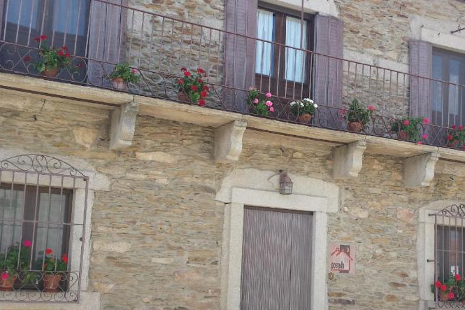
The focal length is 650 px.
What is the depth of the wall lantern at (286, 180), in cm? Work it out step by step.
Endpoints: (286, 170), (285, 194)
Real size: about 29.6 cm
Apparent size = sqrt((286 - 285)^2 + (194 - 170)^2) = 24 px
Depth = focal length * real size / apparent size = 650 * 29.6 / 24 = 801.7 cm
